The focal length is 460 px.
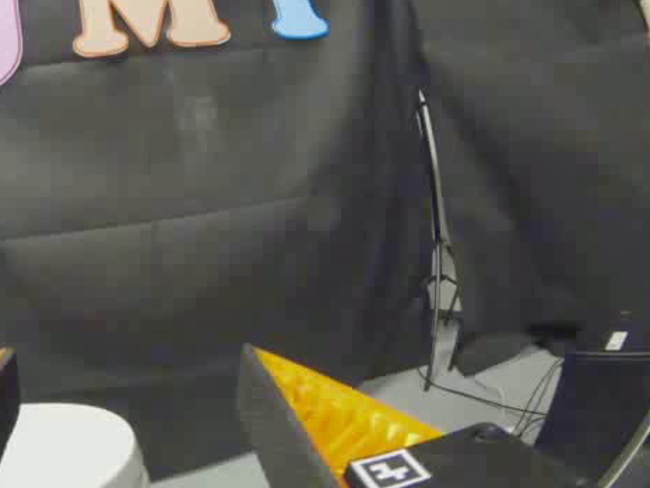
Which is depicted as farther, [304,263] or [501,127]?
[501,127]

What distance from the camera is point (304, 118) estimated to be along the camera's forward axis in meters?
0.934

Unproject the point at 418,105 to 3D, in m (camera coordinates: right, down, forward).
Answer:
(0.265, -0.386, 1.134)

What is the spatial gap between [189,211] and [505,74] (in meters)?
0.896

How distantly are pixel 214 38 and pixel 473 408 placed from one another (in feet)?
3.832

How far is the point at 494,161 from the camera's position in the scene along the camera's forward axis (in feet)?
3.758

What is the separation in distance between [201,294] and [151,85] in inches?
18.57

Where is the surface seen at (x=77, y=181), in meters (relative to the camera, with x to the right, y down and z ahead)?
(-0.437, -0.125, 0.722)

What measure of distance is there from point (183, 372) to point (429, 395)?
67.5cm

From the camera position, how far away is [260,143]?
0.891 metres

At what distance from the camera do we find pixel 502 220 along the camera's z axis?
1.181 m

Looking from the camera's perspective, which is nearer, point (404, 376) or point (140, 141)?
point (140, 141)

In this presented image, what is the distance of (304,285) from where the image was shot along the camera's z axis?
960mm

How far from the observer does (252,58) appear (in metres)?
0.878

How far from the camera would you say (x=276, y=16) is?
0.901 metres

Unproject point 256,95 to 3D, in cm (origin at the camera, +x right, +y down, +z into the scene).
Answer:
(-12.7, -34.4, 88.6)

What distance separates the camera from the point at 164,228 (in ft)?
2.635

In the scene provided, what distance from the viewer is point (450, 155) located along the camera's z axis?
117.0 centimetres

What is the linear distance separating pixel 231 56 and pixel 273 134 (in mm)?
206

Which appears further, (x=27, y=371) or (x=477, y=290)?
(x=477, y=290)

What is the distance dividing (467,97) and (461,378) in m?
0.850

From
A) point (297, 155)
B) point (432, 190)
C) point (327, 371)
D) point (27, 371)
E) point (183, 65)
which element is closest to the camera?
point (27, 371)

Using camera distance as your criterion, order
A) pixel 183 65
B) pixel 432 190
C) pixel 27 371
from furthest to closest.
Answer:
pixel 432 190 → pixel 183 65 → pixel 27 371
